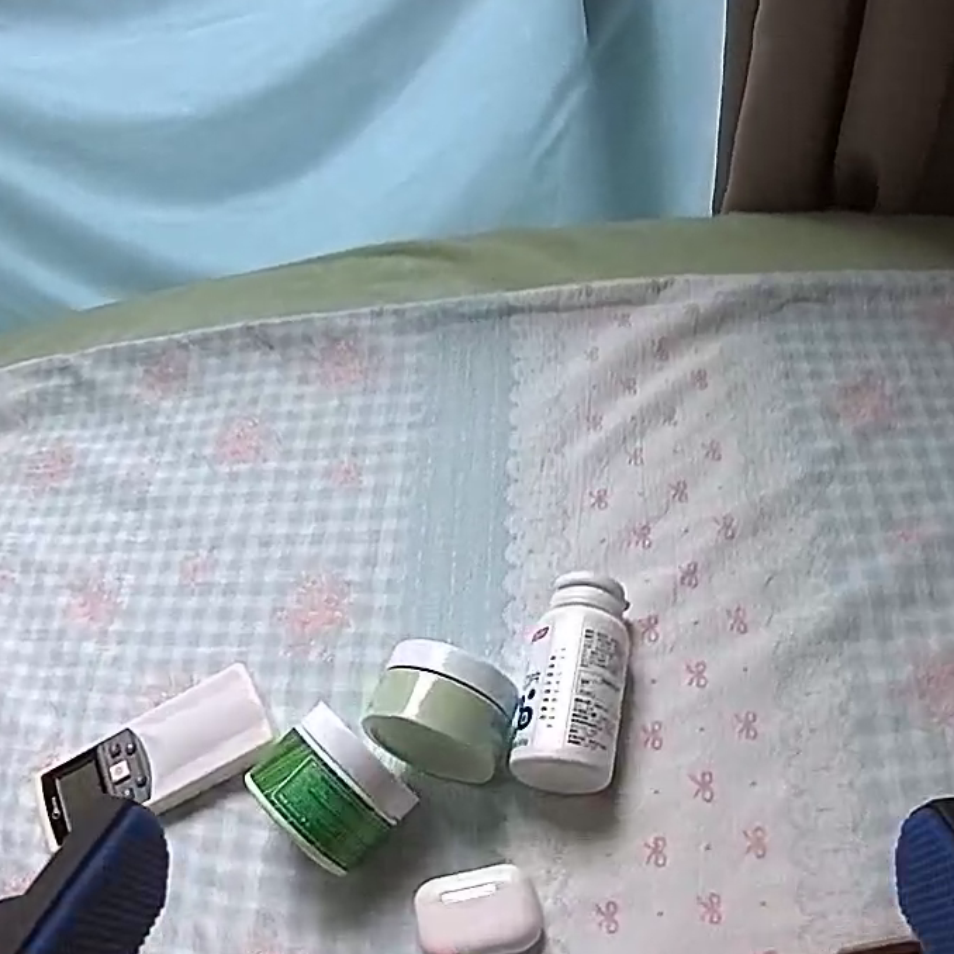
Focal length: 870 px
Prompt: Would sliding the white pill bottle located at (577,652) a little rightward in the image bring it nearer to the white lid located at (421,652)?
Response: No

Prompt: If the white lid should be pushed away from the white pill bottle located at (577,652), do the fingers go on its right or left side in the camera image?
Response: Right

